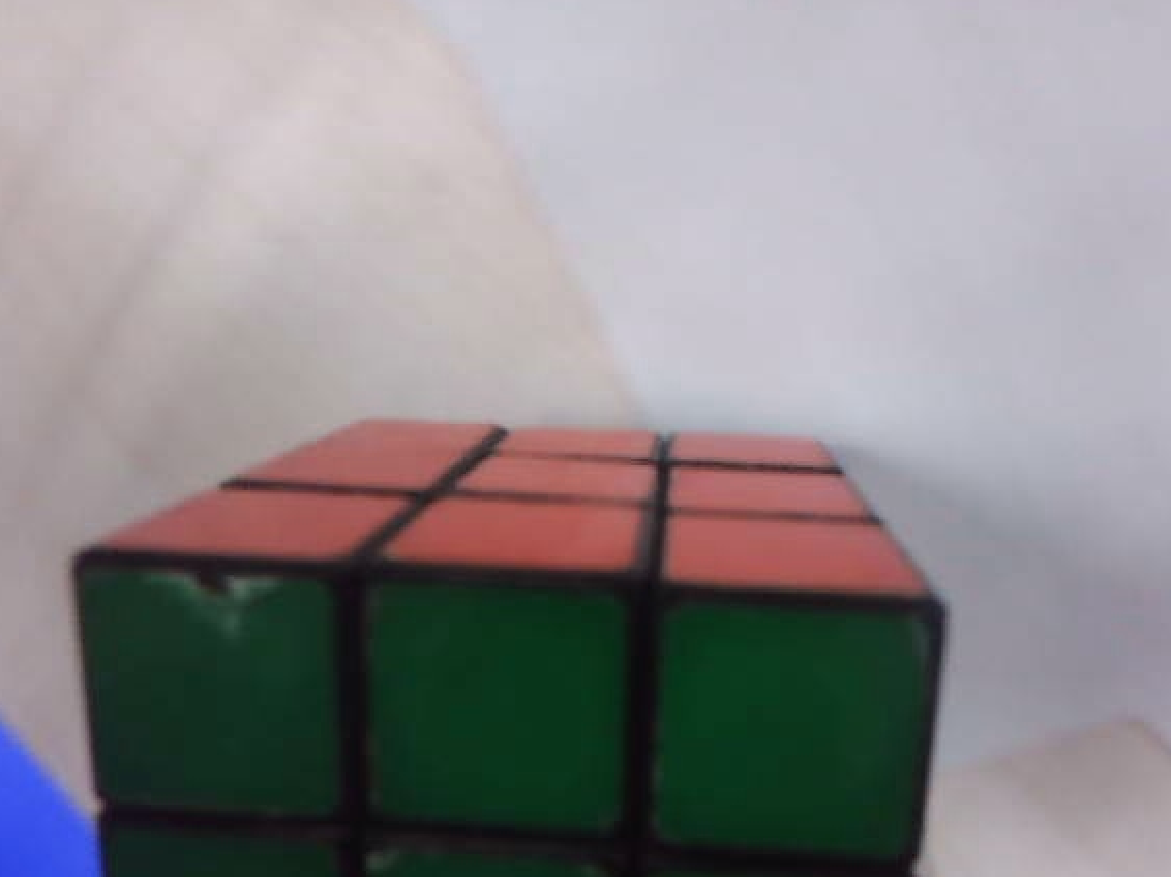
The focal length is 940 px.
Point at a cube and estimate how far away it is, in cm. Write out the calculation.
Position in the image: (464, 706)
Endpoints: (89, 703), (936, 703)
Span in the image = 936 - 89 = 847 px
Physical span: about 5.8 cm
Depth = focal length * physical span / span in the image = 940 * 5.8 / 847 = 6.4 cm
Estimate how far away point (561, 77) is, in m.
0.123
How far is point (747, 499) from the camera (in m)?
0.096
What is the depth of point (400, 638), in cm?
6.5
